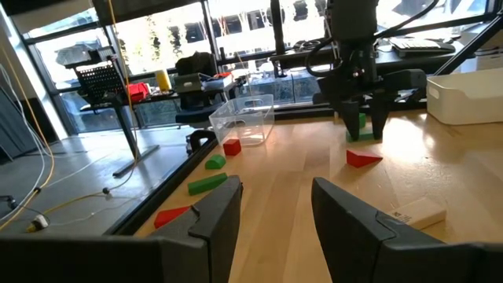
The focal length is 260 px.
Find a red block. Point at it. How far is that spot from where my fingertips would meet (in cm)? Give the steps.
Where the fingertips would meet: at (277, 189), depth ≈ 11.0 cm
Red block: at (358, 158), depth ≈ 46.1 cm
Ahead = object depth - fingertip depth = 46.1 - 11.0 = 35.1 cm
Right of the fingertips ≈ 18.0 cm
Down from the fingertips ≈ 0.6 cm
Total distance = sqrt(ahead^2 + right^2 + down^2) = sqrt(35.1^2 + 18.0^2 + 0.6^2) = 39.5 cm
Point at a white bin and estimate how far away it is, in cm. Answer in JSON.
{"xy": [465, 97], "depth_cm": 51.6}
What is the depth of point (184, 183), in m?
0.516
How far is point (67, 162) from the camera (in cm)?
366.6
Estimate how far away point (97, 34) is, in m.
3.433
